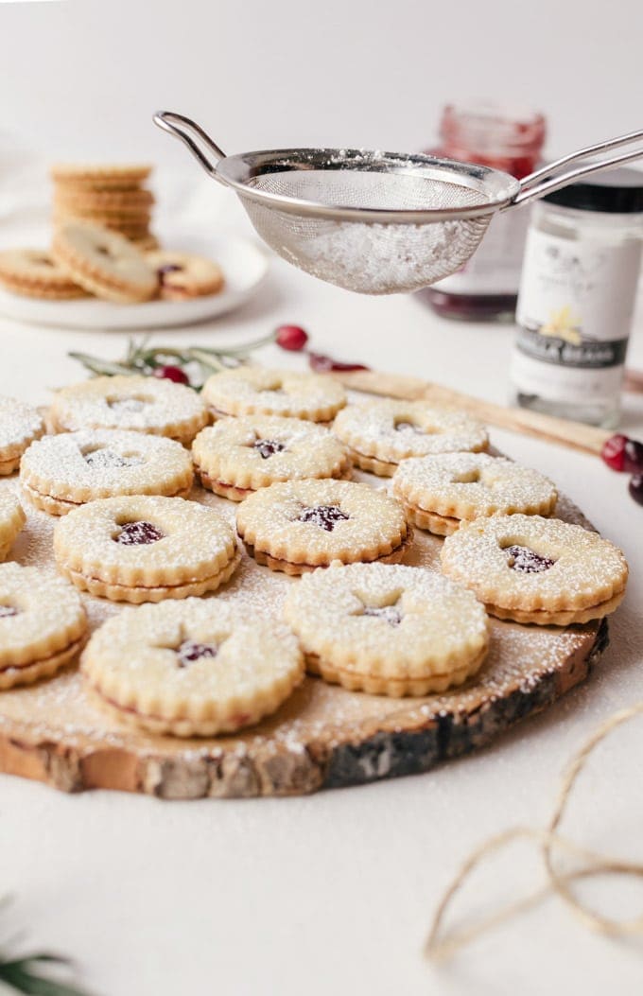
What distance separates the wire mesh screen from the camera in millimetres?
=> approximately 578 mm
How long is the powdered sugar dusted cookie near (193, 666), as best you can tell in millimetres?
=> approximately 66 mm
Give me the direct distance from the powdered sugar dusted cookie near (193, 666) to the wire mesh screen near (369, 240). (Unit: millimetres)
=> approximately 160 mm
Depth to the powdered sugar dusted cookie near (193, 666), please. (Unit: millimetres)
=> approximately 514 mm
